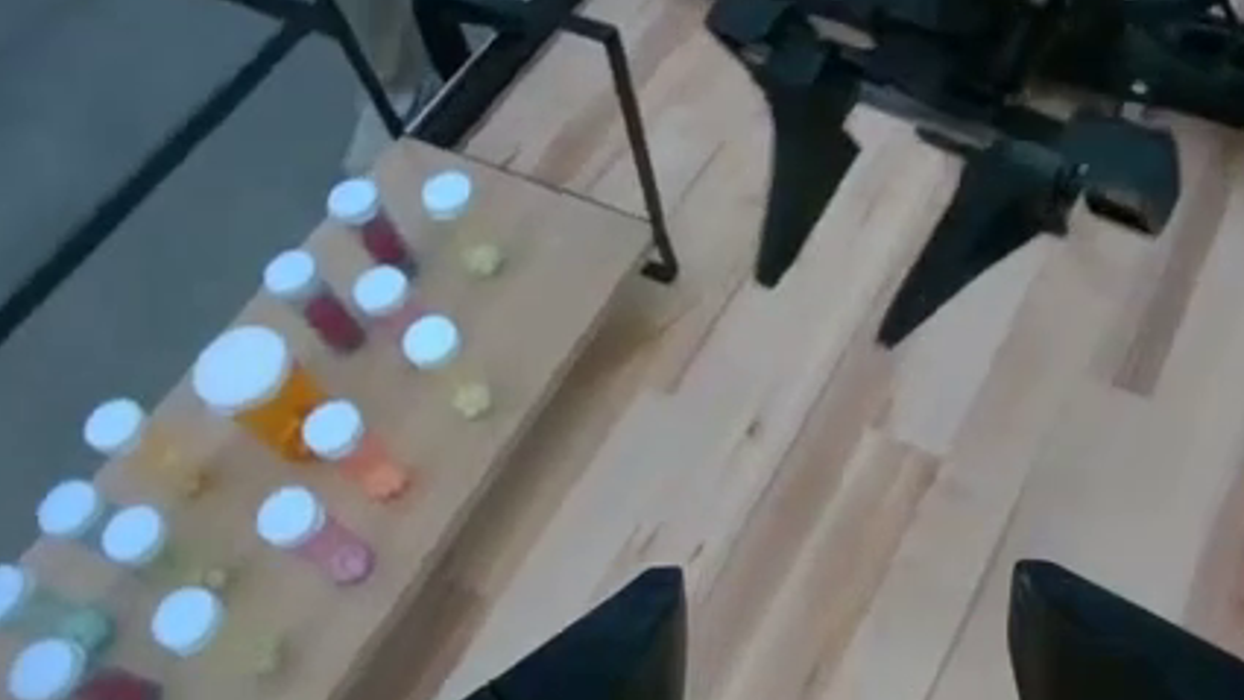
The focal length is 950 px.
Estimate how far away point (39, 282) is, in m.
1.782
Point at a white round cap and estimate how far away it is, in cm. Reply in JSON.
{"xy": [51, 666], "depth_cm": 39.0}
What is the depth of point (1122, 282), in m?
0.555
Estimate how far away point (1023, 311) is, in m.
0.552
